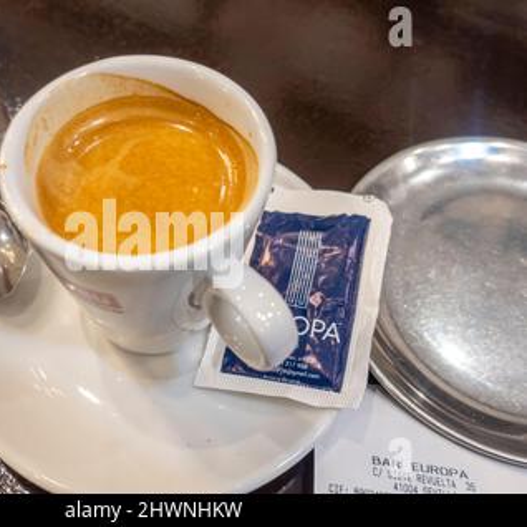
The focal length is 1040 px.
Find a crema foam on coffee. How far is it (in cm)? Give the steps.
Position in the image: (145, 173)
Edge pixels: (37, 184), (256, 161)
Size in the image = sqrt((256 - 37)**2 + (184 - 161)**2) = 220 px
Actual size ~ 6.1 cm
Depth = focal length * actual size / size in the image = 1040 * 6.1 / 220 = 28.8 cm
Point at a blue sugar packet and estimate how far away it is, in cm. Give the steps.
Position in the image: (315, 295)
Edge pixels: (287, 396), (342, 194)
Size in the image = sqrt((342 - 287)**2 + (396 - 194)**2) = 209 px
Actual size ~ 6.0 cm
Depth = focal length * actual size / size in the image = 1040 * 6.0 / 209 = 29.9 cm
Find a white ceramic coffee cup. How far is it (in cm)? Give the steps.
Position in the image: (154, 277)
Edge pixels: (58, 78), (254, 367)
Size in the image = sqrt((254 - 58)**2 + (367 - 78)**2) = 349 px
Actual size ~ 8.8 cm
Depth = focal length * actual size / size in the image = 1040 * 8.8 / 349 = 26.2 cm
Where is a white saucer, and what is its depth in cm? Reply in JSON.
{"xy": [108, 400], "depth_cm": 28.5}
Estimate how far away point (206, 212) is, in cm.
28.3
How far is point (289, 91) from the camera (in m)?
0.354
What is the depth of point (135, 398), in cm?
28.6
